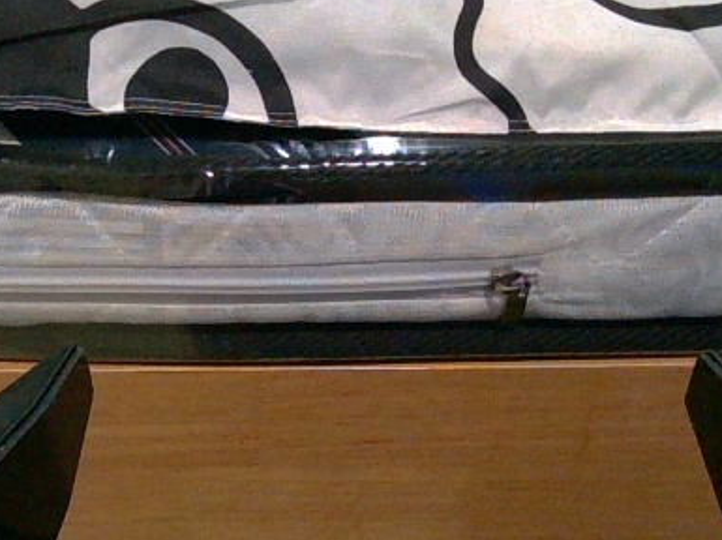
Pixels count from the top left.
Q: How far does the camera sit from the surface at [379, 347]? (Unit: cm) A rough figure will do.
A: It's 26 cm away.
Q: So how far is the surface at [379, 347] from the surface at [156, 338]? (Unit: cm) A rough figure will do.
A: About 8 cm apart.
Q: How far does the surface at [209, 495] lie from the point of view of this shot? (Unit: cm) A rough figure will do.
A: Somewhere near 29 cm.
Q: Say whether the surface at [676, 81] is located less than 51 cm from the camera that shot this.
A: yes
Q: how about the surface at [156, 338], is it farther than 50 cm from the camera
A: no
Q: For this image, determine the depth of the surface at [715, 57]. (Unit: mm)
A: Looks like 245 mm.
